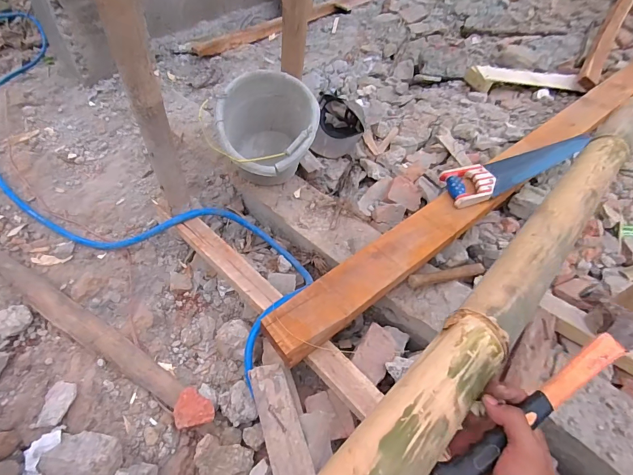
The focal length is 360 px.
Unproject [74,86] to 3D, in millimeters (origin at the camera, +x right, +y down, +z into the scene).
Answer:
(-926, -578, 1276)

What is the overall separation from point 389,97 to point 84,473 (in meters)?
1.477

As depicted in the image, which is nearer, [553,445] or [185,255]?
[553,445]

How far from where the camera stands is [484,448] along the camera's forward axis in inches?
13.54

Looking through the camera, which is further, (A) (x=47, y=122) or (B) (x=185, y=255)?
(A) (x=47, y=122)

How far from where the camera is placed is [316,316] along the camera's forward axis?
70.3 centimetres

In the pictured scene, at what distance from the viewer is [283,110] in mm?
1036

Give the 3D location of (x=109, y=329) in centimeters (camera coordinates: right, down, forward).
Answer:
(-44.7, 19.8, 72.9)

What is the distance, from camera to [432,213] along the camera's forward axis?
920 millimetres

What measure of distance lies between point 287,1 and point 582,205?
0.740m

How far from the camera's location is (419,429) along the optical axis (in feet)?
1.068

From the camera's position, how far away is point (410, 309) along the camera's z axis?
840mm

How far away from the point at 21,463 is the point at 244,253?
2.046 ft

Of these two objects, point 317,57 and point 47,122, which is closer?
point 47,122

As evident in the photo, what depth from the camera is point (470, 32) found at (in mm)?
1841

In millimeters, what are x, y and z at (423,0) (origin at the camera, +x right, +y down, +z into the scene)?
(554, -1257, 1986)

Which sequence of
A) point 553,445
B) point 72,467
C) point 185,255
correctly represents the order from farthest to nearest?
1. point 185,255
2. point 553,445
3. point 72,467

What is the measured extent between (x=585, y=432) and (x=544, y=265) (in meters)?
0.435

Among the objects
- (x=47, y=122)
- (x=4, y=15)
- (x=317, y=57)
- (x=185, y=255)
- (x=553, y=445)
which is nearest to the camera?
(x=553, y=445)

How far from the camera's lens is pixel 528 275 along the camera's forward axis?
1.551ft

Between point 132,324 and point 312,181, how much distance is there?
0.632 m

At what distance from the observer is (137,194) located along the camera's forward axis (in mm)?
1012

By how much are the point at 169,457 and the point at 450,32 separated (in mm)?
2059
